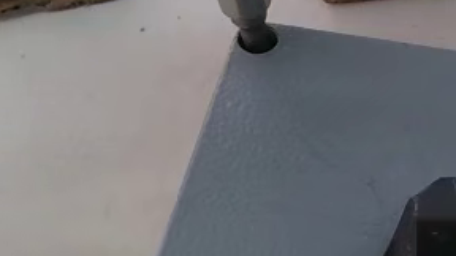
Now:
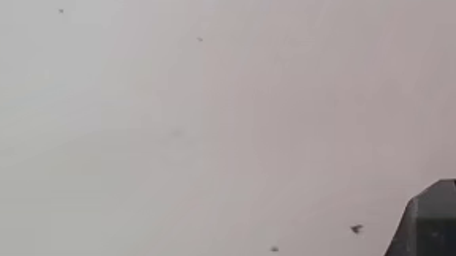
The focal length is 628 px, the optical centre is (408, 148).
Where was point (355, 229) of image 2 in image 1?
out of view
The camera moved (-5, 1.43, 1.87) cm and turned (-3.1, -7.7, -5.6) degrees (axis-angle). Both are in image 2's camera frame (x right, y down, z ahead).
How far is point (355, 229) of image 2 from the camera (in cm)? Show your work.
Match in image 1: out of view, so can't triangulate
Depth by eye ~ 12.9 cm
